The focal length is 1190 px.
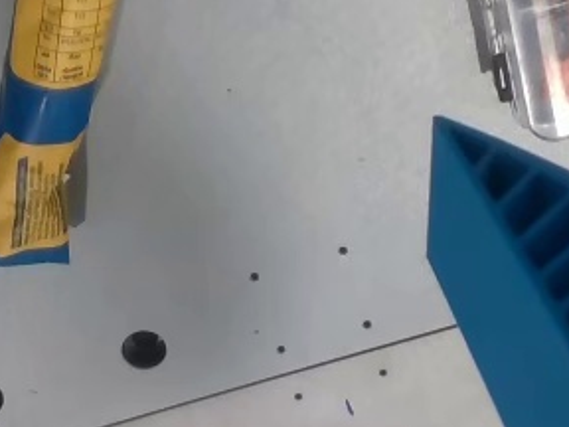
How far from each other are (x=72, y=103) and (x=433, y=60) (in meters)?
0.13

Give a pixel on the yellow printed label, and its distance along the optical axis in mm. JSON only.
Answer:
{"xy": [62, 76], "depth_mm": 388}

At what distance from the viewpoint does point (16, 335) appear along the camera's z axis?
0.48 metres

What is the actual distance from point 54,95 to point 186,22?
5.8 cm

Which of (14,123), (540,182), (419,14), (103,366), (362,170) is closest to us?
(540,182)

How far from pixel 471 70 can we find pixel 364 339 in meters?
0.12

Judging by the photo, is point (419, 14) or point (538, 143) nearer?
point (419, 14)

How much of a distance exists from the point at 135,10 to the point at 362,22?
81 millimetres

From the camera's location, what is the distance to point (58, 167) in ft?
1.34

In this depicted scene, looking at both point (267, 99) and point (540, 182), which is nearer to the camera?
point (540, 182)

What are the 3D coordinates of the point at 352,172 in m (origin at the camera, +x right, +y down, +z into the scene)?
(0.026, -0.015, 0.456)

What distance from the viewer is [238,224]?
462mm

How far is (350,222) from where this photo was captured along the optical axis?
0.47m

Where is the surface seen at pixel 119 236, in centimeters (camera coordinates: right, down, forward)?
(-6.4, 0.9, 46.0)

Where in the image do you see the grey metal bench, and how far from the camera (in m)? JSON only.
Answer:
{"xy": [275, 6], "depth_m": 0.420}

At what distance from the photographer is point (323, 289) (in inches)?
18.89

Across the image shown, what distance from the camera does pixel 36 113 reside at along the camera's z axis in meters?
0.39

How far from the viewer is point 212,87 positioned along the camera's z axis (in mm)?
433

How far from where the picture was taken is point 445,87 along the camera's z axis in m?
0.44
